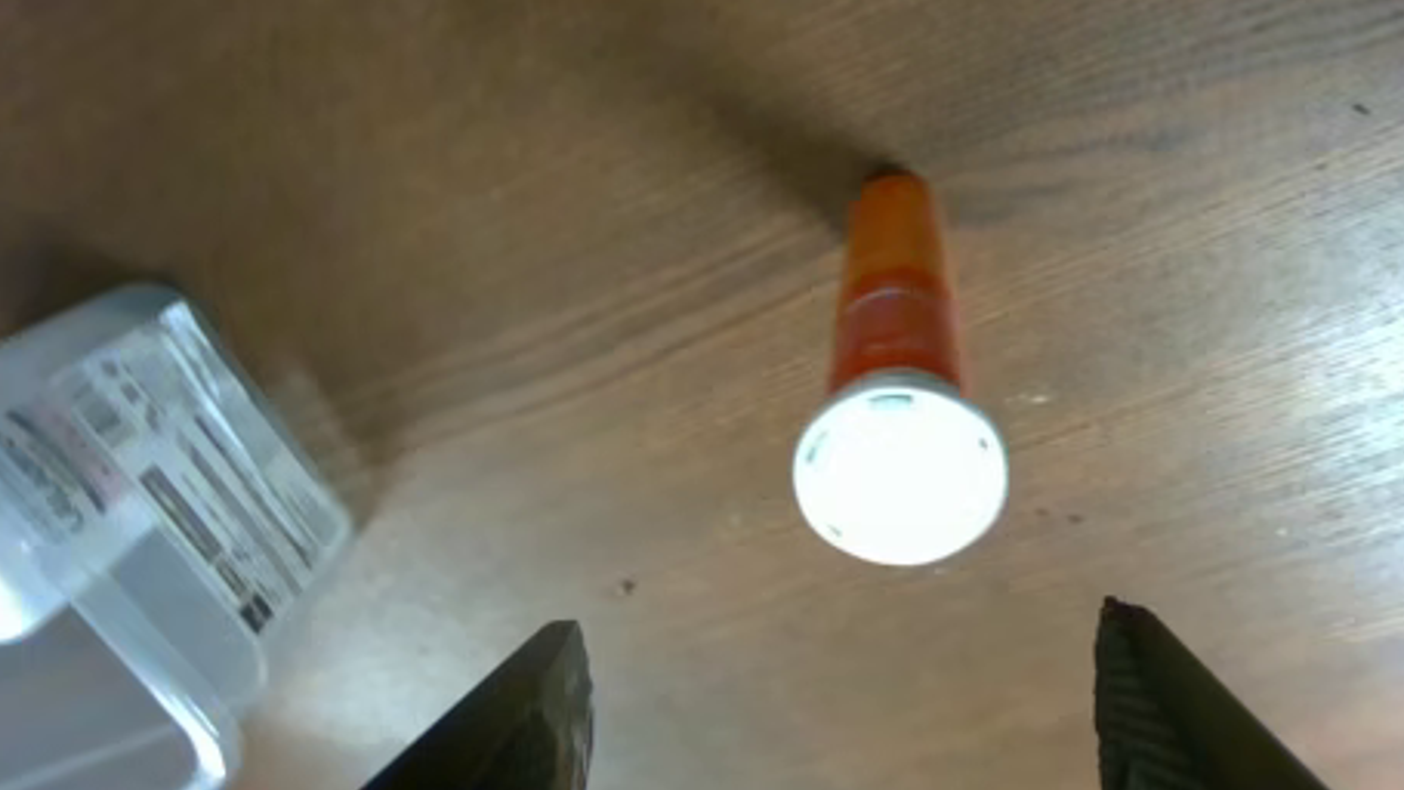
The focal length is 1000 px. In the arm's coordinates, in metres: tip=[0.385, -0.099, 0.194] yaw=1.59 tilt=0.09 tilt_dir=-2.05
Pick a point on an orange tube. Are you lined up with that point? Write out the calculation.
Orange tube: pixel (896, 300)
Spot straight below the gripper: (861, 160)
Error right in the image ≈ 0.009 m
Error up in the image ≈ -0.004 m
Image right, in the arm's axes = (cos(yaw), sin(yaw)) = (cos(1.59), sin(1.59)) = (-0.019, 1.000)
Image up, in the arm's axes = (-sin(yaw), cos(yaw)) = (-1.000, -0.019)
Move = error right · image right + error up · image up = 0.009 · (-0.019, 1.000) + (-0.004) · (-1.000, -0.019) = (0.004, 0.009) m
Goal = tip + move = (0.385, -0.099) + (0.004, 0.009) = (0.389, -0.090) m
Distance to move = √(0.004² + 0.009²) = 0.010 m
Lined up (within 0.02 m)? 0.010 < 0.02, so yes
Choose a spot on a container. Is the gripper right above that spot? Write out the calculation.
Container: pixel (87, 529)
Spot straight below the gripper: (861, 160)
Error right in the image ≈ -0.195 m
Error up in the image ≈ -0.081 m
Image right, in the arm's axes = (cos(yaw), sin(yaw)) = (cos(1.59), sin(1.59)) = (-0.019, 1.000)
Image up, in the arm's axes = (-sin(yaw), cos(yaw)) = (-1.000, -0.019)
Move = error right · image right + error up · image up = -0.195 · (-0.019, 1.000) + (-0.081) · (-1.000, -0.019) = (0.085, -0.193) m
Goal = tip + move = (0.385, -0.099) + (0.085, -0.193) = (0.470, -0.292) m
Distance to move = √(0.085² + (-0.193)²) = 0.211 m
Lined up (within 0.02 m)? 0.211 ≥ 0.02, so no
